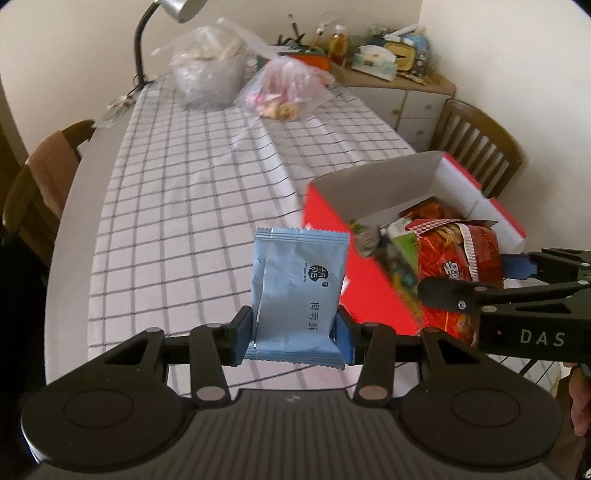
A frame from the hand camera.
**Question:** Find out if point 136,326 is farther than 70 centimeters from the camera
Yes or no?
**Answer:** no

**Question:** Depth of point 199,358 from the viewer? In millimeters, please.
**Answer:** Point 199,358 sits about 75 millimeters away.

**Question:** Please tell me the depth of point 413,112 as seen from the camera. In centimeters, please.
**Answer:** Estimated at 96.4 centimeters.

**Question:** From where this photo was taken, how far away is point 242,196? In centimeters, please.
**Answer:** 45.0 centimeters from the camera.

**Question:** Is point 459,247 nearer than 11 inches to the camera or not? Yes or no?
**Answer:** yes

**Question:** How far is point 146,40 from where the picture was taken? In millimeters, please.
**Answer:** Depth: 671 millimeters.

